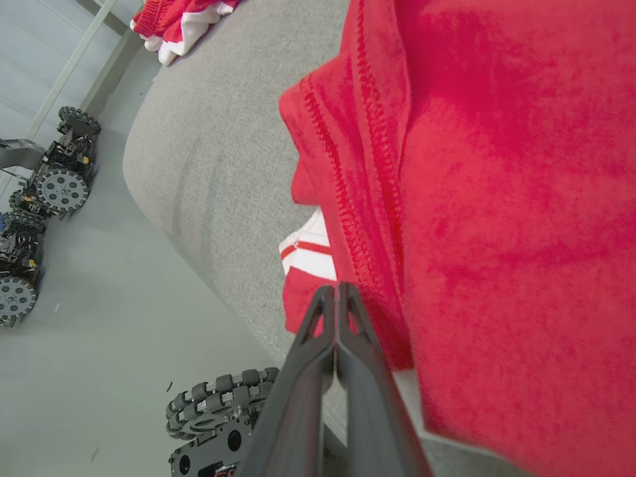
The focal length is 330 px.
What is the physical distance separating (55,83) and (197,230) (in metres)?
2.439

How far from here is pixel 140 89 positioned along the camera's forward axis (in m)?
1.806

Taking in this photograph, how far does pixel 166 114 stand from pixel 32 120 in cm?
230.5

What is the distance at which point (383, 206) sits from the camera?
0.103m

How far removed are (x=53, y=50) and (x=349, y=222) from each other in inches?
103.12

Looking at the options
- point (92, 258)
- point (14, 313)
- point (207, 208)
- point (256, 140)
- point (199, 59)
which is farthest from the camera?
point (14, 313)

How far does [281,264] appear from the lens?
0.568 feet

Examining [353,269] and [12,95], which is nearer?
[353,269]

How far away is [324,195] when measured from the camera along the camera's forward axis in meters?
0.117

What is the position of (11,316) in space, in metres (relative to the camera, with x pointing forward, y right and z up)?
(1.678, -1.588, -0.402)

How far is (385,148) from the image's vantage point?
4.10 inches

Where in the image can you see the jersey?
(569, 232)

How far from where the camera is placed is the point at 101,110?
2.063 meters

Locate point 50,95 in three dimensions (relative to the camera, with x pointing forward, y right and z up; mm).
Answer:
(1993, -1571, 837)

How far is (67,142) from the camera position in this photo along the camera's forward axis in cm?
175.6

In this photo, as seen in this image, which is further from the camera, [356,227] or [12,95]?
[12,95]

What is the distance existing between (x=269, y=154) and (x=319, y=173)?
0.092 meters

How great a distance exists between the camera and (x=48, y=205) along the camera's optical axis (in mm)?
1645
